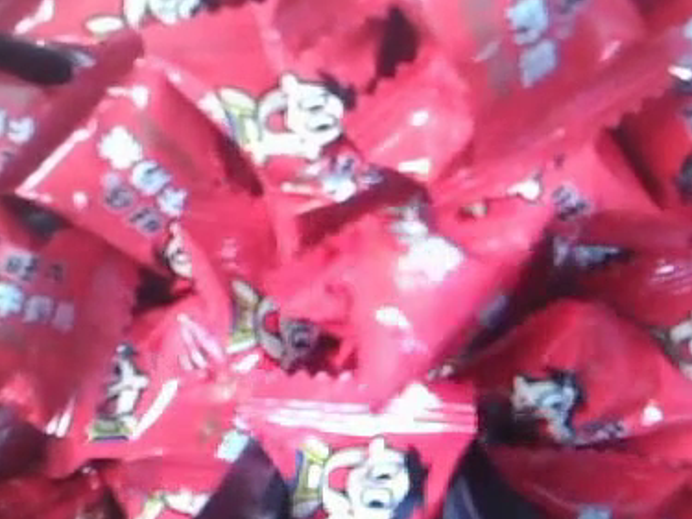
- viewer distance to the spot at column 668, row 320 (inches): 5
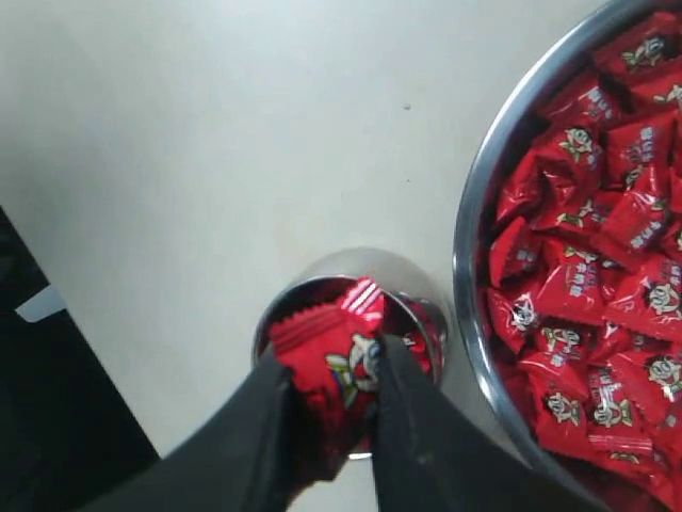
- viewer distance to the spot at column 194, row 260 (inches): 11
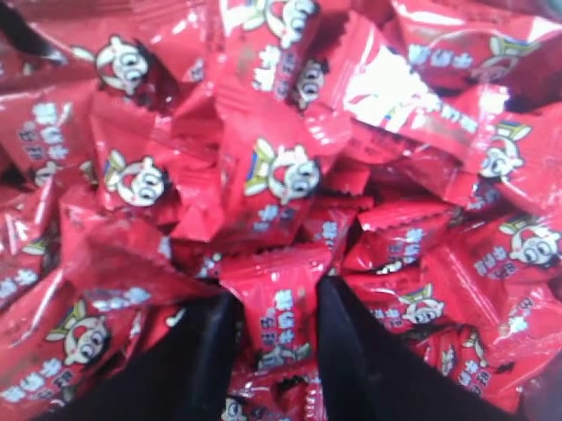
- viewer distance to the spot at column 355, row 372 (inches): 3
